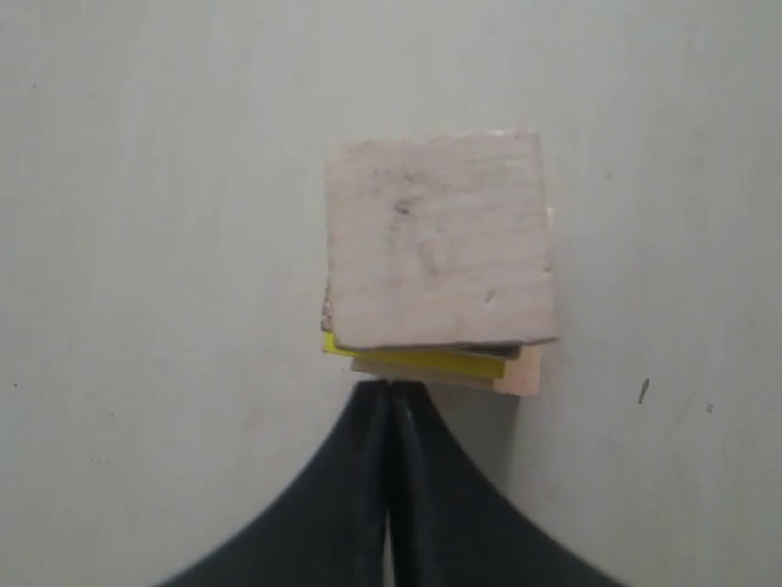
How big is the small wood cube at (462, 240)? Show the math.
Physical size ≈ 4.0 cm
Edges: (329, 250), (546, 235)
Size in pixels = √((546 - 329)² + (250 - 235)²) = 218 px
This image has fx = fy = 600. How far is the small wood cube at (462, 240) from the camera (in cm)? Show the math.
Depth = focal length · physical size / size in pixels = 600 · 4.0 / 218 = 11.0 cm
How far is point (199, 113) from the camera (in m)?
0.38
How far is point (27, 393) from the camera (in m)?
0.36
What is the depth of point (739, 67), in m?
0.34
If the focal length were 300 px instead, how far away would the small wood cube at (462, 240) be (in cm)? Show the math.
Depth = focal length · physical size / size in pixels = 300 · 4.0 / 218 = 5.5 cm
